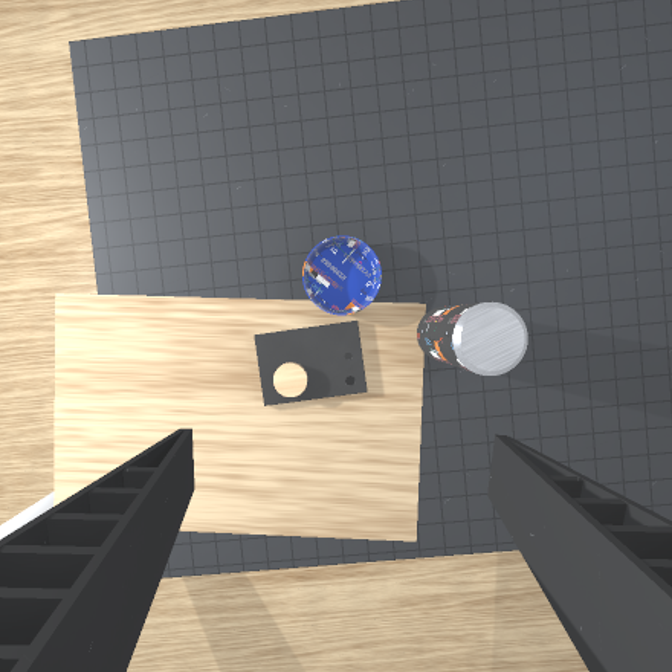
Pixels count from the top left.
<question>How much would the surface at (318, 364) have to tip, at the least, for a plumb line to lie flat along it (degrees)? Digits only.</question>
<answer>90</answer>
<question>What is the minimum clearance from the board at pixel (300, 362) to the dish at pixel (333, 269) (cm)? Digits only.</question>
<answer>1</answer>
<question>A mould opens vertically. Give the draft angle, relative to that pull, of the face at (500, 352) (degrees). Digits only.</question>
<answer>90</answer>
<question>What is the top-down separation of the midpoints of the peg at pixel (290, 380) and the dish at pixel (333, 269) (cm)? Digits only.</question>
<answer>11</answer>
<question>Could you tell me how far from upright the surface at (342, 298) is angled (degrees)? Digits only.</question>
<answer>90</answer>
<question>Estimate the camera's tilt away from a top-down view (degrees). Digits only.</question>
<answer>3</answer>
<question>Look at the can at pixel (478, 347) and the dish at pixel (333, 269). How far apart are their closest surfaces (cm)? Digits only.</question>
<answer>5</answer>
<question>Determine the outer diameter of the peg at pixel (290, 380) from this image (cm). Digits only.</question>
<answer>3</answer>
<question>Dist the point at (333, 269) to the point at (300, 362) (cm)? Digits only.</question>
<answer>10</answer>
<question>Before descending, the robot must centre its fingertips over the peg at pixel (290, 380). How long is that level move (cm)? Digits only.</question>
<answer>4</answer>
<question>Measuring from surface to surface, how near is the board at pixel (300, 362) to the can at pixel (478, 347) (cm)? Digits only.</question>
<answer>6</answer>
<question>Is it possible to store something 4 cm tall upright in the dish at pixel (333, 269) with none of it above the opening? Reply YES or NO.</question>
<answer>NO.</answer>
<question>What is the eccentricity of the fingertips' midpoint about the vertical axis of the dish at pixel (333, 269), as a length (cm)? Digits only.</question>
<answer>8</answer>
